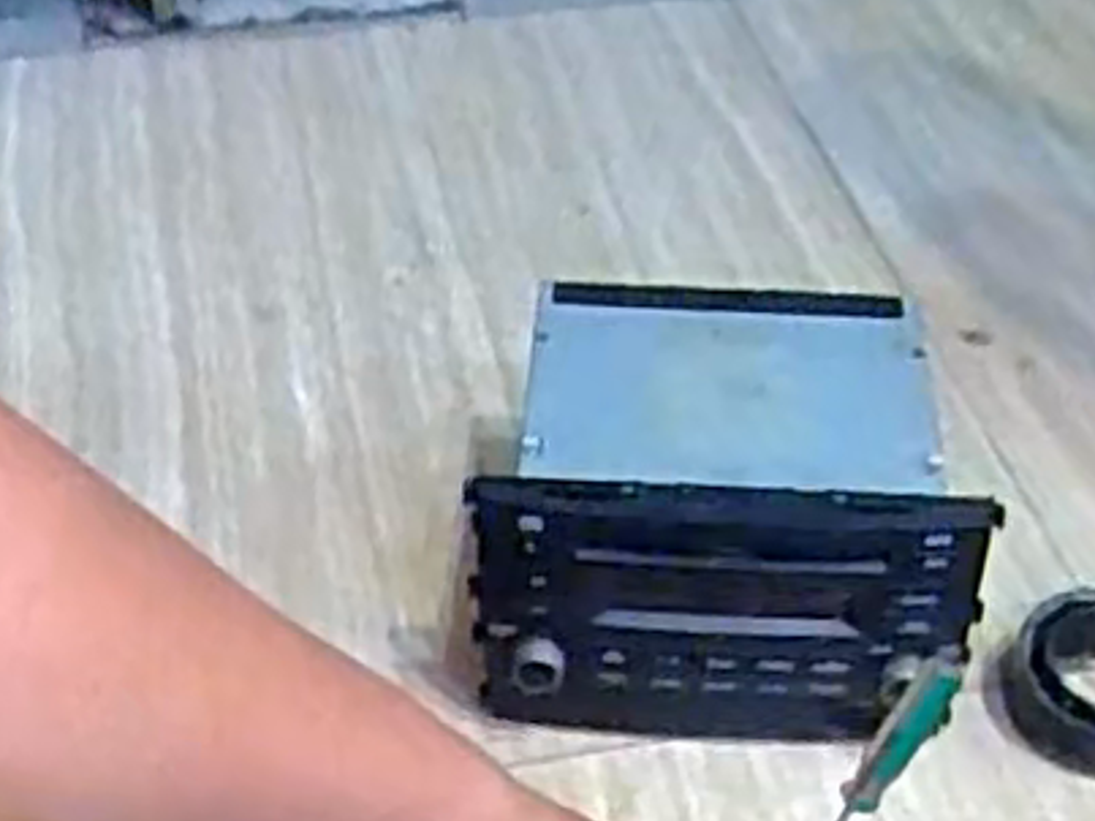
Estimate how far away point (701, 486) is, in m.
0.717
